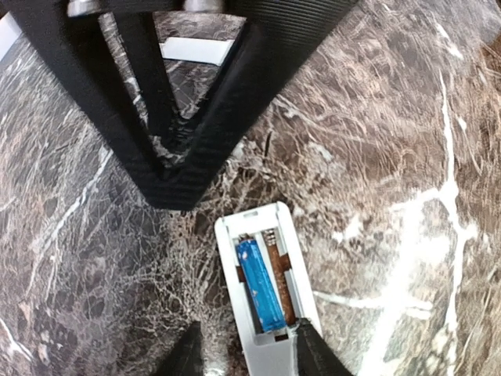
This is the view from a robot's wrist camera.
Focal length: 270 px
Q1. What is the distance that the fingertips are from the blue battery?
A1. 0.8 inches

